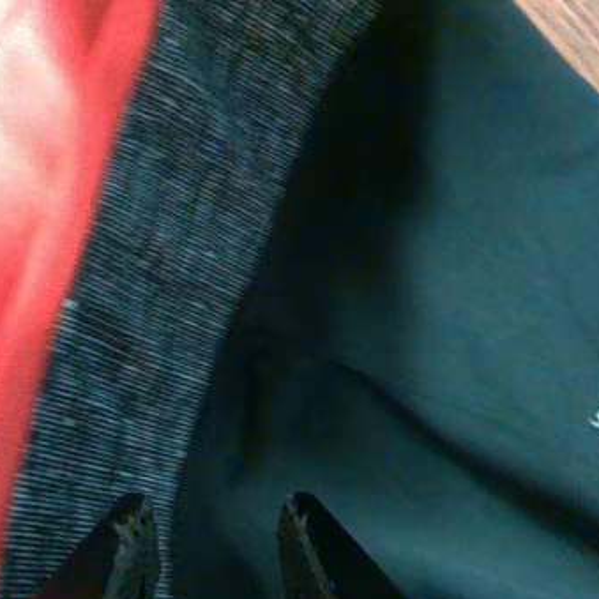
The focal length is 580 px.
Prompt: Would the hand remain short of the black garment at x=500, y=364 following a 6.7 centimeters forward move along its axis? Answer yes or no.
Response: Yes

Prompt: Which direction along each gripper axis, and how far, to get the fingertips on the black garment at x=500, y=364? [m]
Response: right: 0.089 / down: 0.020 / forward: 0.085

